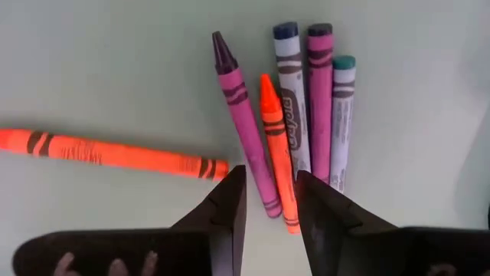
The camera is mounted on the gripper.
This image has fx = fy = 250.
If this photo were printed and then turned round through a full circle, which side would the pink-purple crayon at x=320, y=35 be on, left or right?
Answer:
Right.
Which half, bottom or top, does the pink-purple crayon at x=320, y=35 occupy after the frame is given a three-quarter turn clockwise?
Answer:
Top.
